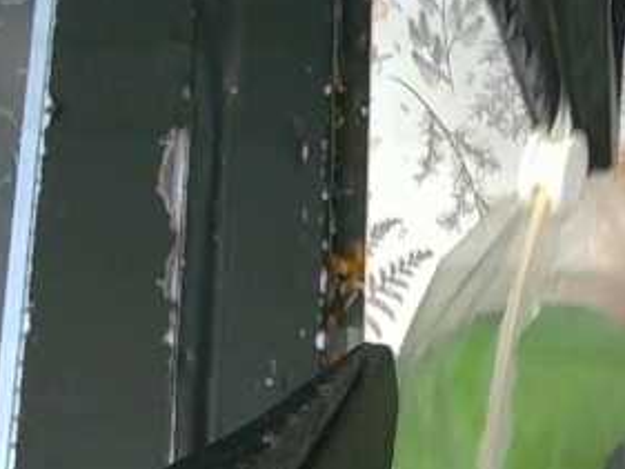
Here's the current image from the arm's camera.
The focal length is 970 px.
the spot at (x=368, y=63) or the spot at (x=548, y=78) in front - the spot at (x=548, y=78)
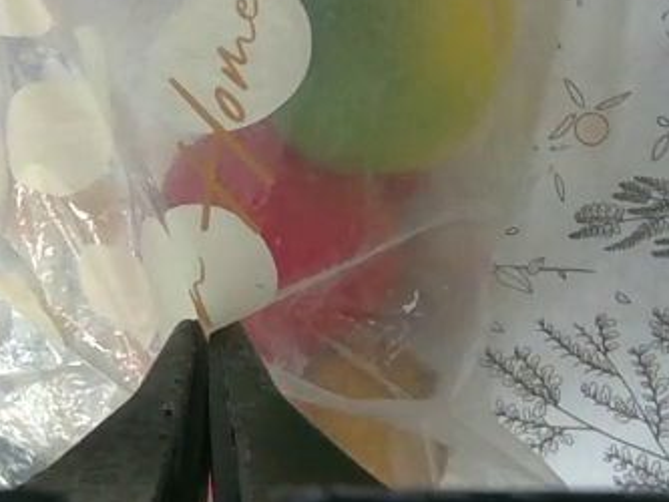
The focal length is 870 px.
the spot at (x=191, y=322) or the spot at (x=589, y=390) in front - the spot at (x=191, y=322)
